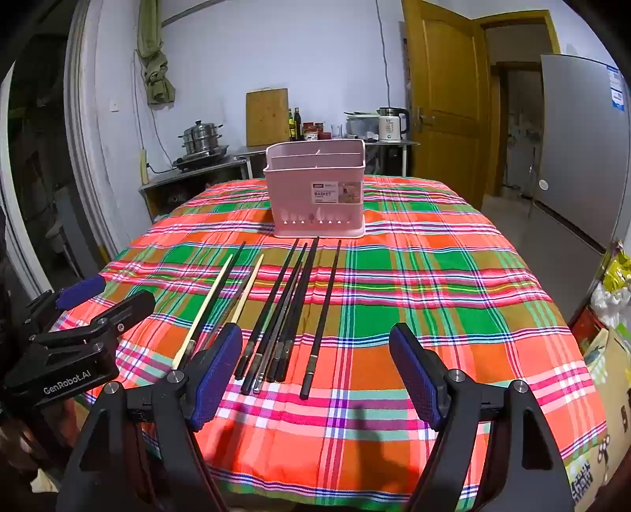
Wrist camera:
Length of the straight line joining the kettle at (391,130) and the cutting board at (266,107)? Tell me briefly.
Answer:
The distance is about 3.0 feet.
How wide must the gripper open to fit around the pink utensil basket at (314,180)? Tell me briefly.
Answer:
0.5 feet wide.
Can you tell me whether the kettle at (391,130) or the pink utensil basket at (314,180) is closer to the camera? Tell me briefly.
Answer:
The pink utensil basket is closest.
